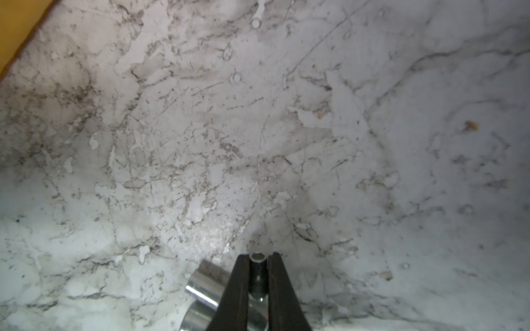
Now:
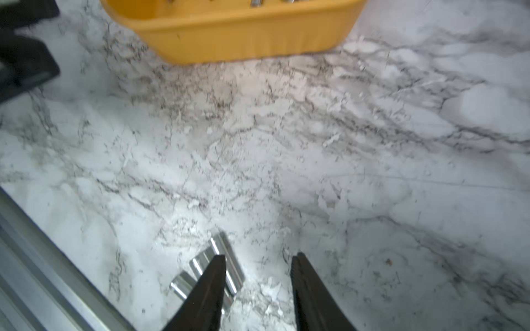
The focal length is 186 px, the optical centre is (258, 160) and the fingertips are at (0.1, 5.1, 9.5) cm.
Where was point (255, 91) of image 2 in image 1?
[108, 33]
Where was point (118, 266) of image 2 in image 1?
out of view
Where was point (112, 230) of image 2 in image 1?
out of view
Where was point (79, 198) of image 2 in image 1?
out of view
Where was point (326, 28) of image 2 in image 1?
out of view
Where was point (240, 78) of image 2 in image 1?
[76, 31]
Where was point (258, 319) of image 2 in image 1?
out of view
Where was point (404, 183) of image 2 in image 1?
out of view
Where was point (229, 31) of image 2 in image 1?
out of view
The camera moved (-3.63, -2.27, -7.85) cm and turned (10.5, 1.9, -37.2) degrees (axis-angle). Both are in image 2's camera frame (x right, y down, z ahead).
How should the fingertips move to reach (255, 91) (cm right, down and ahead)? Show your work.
Match in image 1: (108, 33)
Lens distortion: small
Corrected for the turn = (108, 33) rotated by (-10.5, -1.9, 37.2) degrees = (205, 18)
Parallax in y = 18 - 91 = -73 px
Pixels from centre = 18 - 160 = -142 px
Depth = (focal length * move down - pixels from centre * move ahead) / parallax = (186 * (-2.27) - (-142) * (-7.85)) / (-73) = (-422.22 - 1114.7) / (-73) = -1536.92 / (-73) = 21.1 cm
Right of the camera ≈ -0.3 cm
Down from the camera ≈ -7.2 cm
From the fingertips = (right, down, depth) - fingertips = (-0.3, -7.2, 21.1) - (0.1, 5.1, 9.5) = (-0.4, -12.3, 11.6) cm
Between the fingers? no
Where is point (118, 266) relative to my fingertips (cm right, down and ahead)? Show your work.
Match in image 1: out of view, so can't triangulate
Depth ≈ 18.0 cm
Right of the camera ≈ -13.6 cm
Down from the camera ≈ 9.6 cm
From the fingertips = (right, down, depth) - fingertips = (-13.6, 9.6, 18.0) - (0.1, 5.1, 9.5) = (-13.7, 4.5, 8.5) cm
Between the fingers? no
